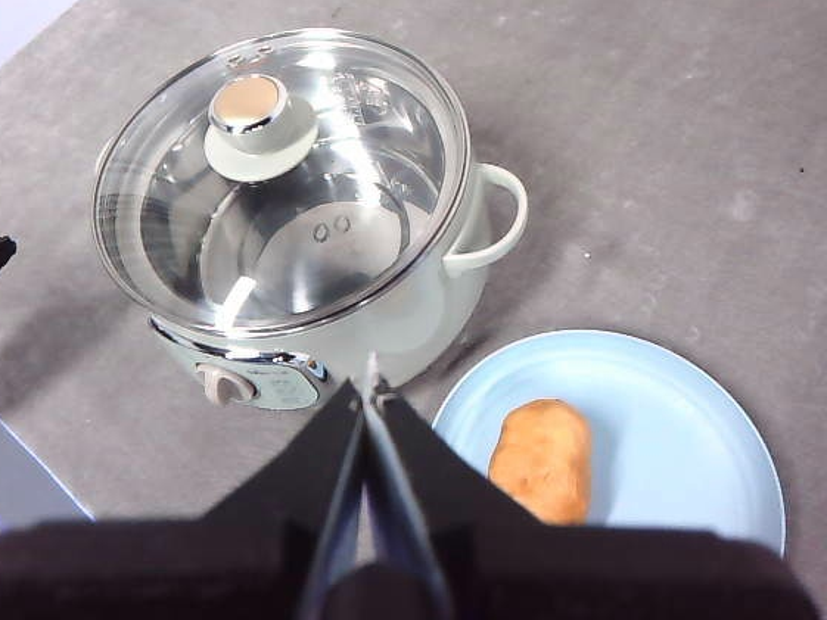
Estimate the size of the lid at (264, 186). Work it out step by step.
Real size ≈ 24.0 cm
Edges: (98, 240), (464, 123)
Apparent size = √((464 - 98)² + (240 - 123)²) = 384 px
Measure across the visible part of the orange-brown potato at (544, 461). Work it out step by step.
Real size ≈ 5.4 cm
Edges: (491, 461), (590, 461)
Apparent size = 590 - 491 = 99 px
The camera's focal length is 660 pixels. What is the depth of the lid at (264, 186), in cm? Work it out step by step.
Distance = focal length · real size / apparent size = 660 · 24.0 / 384 = 41.2 cm
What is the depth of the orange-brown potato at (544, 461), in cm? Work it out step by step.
Distance = focal length · real size / apparent size = 660 · 5.4 / 99 = 36.0 cm
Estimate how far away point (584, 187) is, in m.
0.523
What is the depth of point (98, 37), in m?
0.778
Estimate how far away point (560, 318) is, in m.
0.472
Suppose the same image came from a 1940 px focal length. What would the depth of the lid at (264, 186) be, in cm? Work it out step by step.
Distance = focal length · real size / apparent size = 1940 · 24.0 / 384 = 121.2 cm
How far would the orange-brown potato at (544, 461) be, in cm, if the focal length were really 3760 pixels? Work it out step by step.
Distance = focal length · real size / apparent size = 3760 · 5.4 / 99 = 205.1 cm
